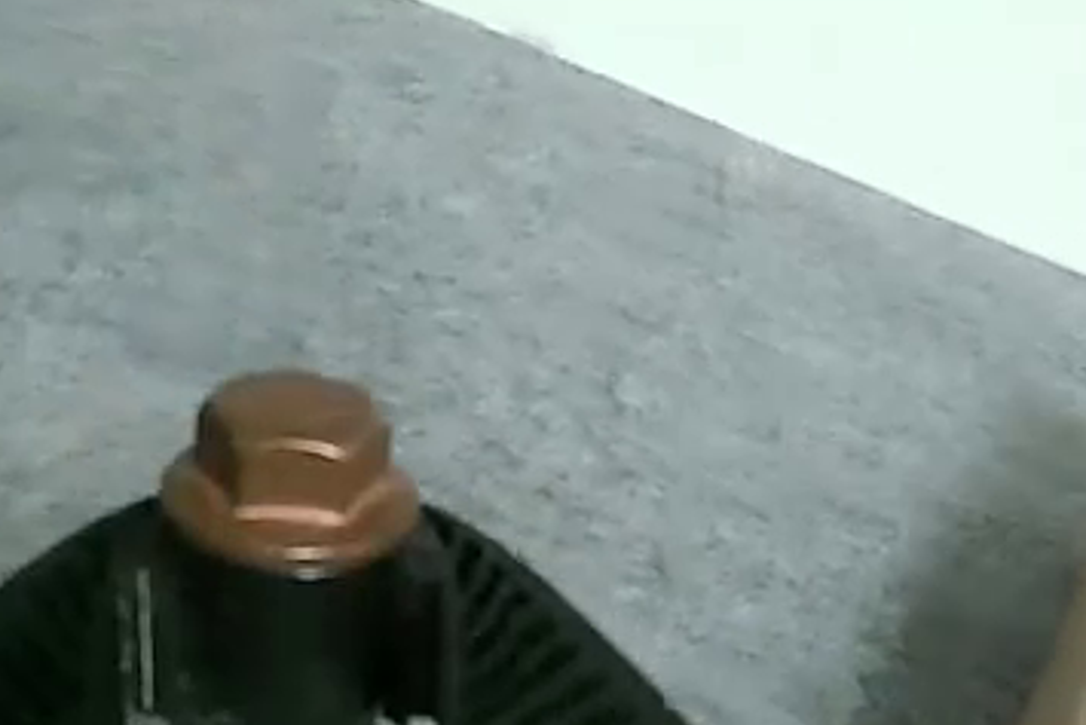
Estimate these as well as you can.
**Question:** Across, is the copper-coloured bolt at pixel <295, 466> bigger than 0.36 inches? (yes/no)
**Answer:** yes

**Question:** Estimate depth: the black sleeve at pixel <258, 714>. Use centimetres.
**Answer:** 11.4 centimetres

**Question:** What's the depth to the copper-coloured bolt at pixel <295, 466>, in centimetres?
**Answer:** 11.1 centimetres

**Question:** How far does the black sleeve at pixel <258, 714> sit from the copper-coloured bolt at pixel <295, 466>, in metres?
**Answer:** 0.021 metres

